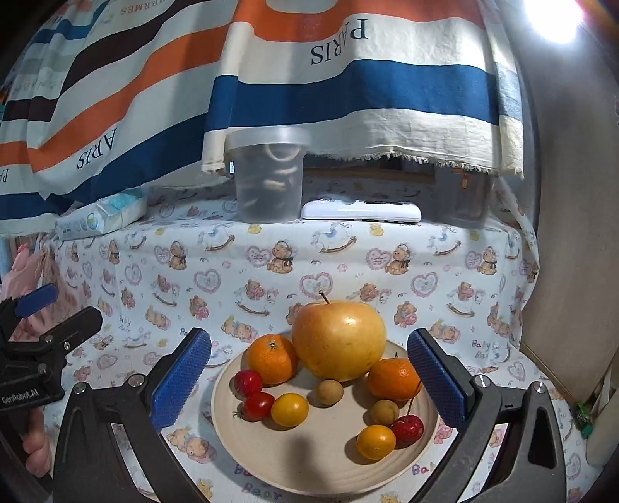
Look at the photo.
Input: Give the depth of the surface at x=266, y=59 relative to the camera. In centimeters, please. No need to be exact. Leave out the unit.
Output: 24
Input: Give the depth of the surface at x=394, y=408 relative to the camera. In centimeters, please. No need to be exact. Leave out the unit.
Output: 16
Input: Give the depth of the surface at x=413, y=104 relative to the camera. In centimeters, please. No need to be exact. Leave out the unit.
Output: 18
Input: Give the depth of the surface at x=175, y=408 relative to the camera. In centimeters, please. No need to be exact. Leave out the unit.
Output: 6
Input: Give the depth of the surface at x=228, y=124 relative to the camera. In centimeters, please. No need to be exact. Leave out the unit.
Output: 22
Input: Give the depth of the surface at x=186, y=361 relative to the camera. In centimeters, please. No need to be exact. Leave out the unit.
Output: 8
